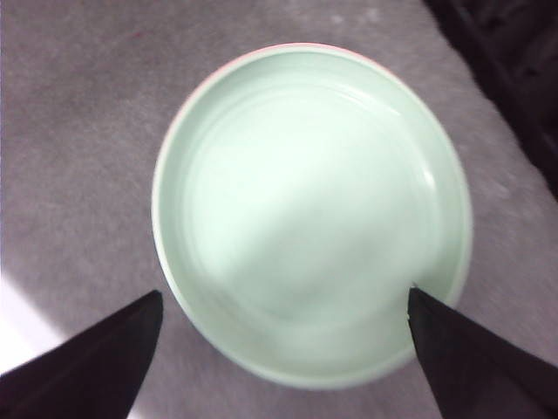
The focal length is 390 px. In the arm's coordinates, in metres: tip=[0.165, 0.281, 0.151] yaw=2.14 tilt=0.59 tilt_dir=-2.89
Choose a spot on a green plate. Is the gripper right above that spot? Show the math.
Green plate: at (313, 214)
Where the gripper would land: (244, 292)
Offset right in the image ~ 0.045 m
Offset up in the image ~ 0.052 m
Image right, in the arm's axes = (cos(yaw), sin(yaw)) = (cos(2.14), sin(2.14)) = (-0.539, 0.842)
Image up, in the arm's axes = (-sin(yaw), cos(yaw)) = (-0.842, -0.539)
Move = offset right * image right + offset up * image up = 0.045 * (-0.539, 0.842) + 0.052 * (-0.842, -0.539) = (-0.068, 0.010) m
Goal = tip + move = (0.165, 0.281) + (-0.068, 0.010) = (0.097, 0.291) m
Length of the move = sqrt((-0.068)**2 + 0.010**2) = 0.069 m
Lined up (within 0.02 m)? 0.069 >= 0.02, so no
